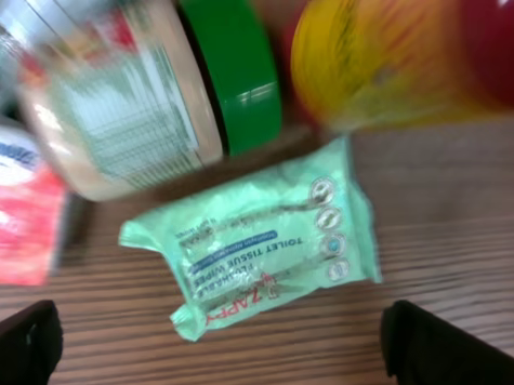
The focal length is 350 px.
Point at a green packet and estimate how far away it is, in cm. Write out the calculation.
Location: (264, 239)
Edges: (172, 271), (369, 207)
Size in pixels = sqrt((369 - 172)**2 + (271 - 207)**2) = 207 px
Physical size ~ 11.0 cm
Distance = focal length * physical size / size in pixels = 350 * 11.0 / 207 = 18.6 cm
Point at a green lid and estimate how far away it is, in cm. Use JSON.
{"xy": [226, 26], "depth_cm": 12.2}
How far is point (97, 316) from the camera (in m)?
0.20
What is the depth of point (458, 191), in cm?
21.7
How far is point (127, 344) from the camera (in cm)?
20.8
